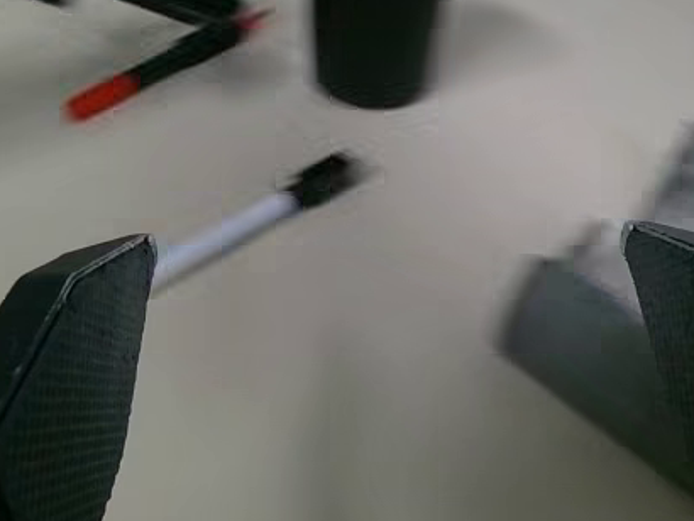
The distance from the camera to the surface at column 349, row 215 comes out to 25.1cm.
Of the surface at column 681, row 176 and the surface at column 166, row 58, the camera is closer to the surface at column 681, row 176.
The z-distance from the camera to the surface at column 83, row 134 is 28.4cm.
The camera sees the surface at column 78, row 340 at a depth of 7.2cm.
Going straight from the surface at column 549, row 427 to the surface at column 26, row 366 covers 15.8cm.
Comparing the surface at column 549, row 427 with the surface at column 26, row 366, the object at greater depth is the surface at column 549, row 427.
